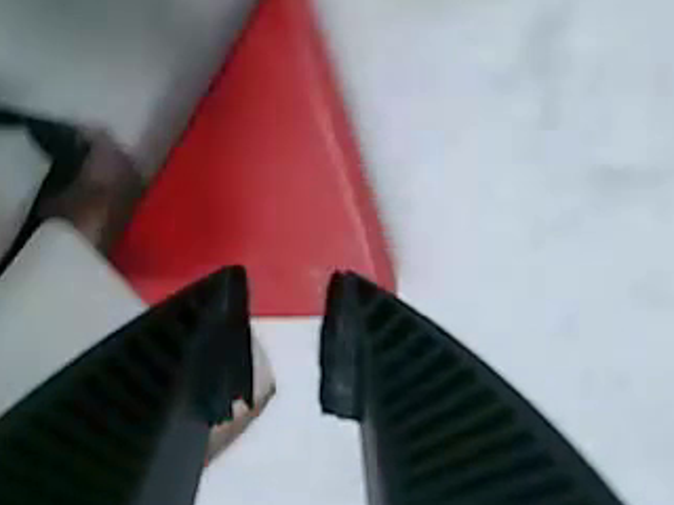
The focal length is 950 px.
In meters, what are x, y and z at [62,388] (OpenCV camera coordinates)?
(-0.030, 0.015, 0.106)

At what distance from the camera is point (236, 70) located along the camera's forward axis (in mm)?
153

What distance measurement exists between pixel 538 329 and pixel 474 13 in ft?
0.217

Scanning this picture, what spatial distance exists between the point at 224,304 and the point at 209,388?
0.011 m

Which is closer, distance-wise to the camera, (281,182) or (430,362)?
(430,362)

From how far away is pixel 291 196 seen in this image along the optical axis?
16.8cm

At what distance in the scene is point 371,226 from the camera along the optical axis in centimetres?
17.2

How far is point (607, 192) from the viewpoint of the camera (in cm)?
16.2

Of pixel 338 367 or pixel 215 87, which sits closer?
pixel 338 367

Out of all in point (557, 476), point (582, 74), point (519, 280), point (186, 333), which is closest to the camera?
point (557, 476)

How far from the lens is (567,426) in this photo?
200 millimetres

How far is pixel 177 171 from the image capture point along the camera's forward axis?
169 mm

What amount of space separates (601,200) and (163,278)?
8.2 centimetres

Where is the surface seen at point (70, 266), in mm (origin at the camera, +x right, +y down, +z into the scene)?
(-49, 3, 174)

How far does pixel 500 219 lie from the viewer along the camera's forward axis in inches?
6.67

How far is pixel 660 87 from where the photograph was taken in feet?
0.486

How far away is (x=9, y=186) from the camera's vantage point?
166 millimetres

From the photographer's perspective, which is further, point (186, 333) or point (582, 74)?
point (582, 74)

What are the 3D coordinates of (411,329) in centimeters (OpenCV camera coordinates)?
(0.9, 0.9, 11.9)

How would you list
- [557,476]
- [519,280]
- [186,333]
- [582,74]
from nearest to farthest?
[557,476] < [186,333] < [582,74] < [519,280]

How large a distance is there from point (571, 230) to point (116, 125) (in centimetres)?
8.2

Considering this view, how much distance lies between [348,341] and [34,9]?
8.3cm
